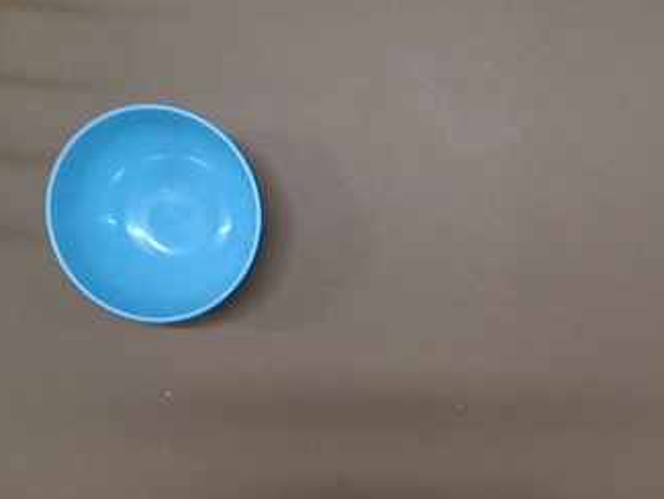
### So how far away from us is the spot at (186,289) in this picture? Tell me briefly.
54.5cm or so.

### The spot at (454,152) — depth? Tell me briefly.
Somewhere near 54.4cm.

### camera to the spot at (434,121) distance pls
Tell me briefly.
I'd estimate 54.5cm.

